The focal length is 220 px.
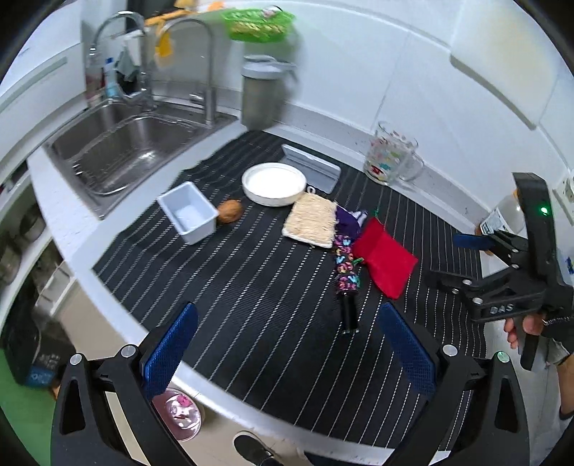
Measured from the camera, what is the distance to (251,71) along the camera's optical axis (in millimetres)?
333

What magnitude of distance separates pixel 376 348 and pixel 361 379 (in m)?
0.042

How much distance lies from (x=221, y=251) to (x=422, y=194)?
439mm

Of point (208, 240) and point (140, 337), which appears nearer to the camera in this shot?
point (140, 337)

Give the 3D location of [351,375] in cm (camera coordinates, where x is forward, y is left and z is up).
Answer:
(20.6, -6.9, -14.8)

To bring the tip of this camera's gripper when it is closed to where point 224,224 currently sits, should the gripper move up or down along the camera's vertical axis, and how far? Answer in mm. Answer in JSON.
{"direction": "up", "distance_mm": 59}

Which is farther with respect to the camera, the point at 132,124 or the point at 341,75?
the point at 132,124

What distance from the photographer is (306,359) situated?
0.693ft

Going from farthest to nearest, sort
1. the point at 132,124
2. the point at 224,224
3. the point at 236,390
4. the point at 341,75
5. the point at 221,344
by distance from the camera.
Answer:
the point at 132,124, the point at 341,75, the point at 224,224, the point at 221,344, the point at 236,390

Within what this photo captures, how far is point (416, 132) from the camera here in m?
0.369

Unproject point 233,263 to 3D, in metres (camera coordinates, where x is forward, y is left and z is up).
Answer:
(0.261, 0.068, -0.026)

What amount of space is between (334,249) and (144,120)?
645 mm

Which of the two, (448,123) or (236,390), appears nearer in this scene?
(236,390)

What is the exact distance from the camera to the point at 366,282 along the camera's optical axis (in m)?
0.277

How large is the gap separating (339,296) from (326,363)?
82 mm

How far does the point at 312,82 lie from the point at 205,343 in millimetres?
519

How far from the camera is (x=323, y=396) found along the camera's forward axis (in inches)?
7.46

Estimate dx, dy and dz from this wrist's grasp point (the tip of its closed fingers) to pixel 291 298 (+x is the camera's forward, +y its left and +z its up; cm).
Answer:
(11.9, -0.2, -3.0)

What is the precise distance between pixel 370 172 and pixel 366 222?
13.3 cm

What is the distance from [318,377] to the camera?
7.93 inches

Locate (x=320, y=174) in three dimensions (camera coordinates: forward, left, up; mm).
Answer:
(389, -57, 124)

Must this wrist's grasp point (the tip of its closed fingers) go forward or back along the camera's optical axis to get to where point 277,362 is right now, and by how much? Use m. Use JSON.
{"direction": "forward", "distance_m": 0.075}

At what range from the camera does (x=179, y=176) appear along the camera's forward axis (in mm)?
320

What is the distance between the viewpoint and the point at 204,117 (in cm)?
45.0

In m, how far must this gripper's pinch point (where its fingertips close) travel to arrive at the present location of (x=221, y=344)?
0.126

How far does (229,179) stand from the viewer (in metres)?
0.343

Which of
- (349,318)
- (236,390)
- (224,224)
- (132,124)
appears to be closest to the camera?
(236,390)
